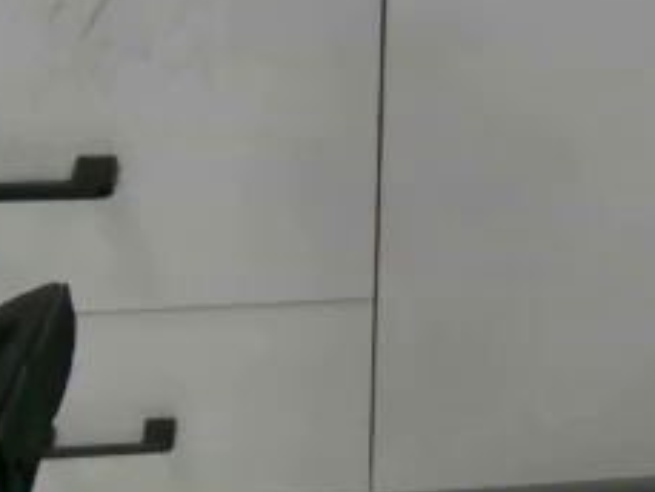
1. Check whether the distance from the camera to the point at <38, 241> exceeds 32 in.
no
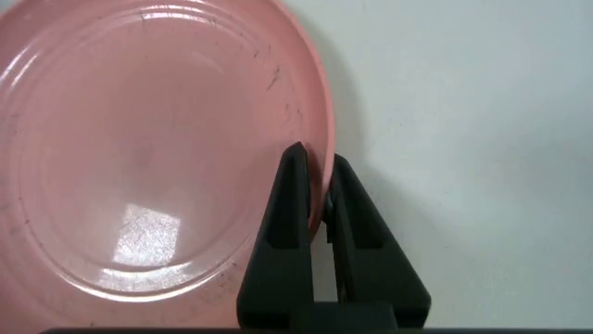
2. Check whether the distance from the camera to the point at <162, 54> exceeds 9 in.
no
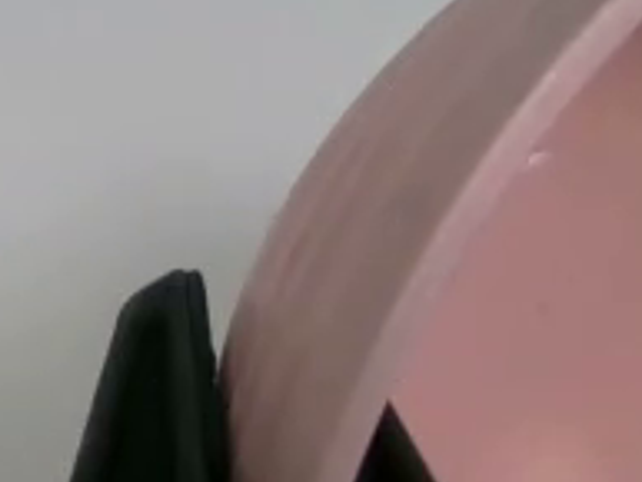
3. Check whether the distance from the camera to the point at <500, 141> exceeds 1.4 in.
yes
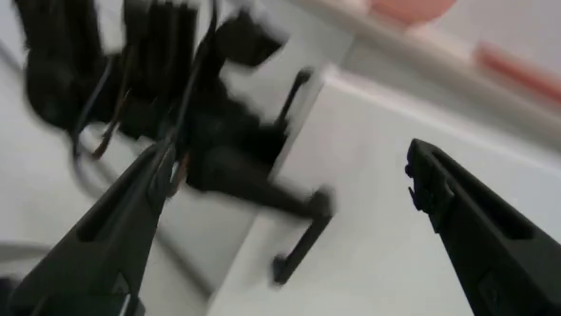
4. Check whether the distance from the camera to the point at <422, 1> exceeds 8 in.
yes
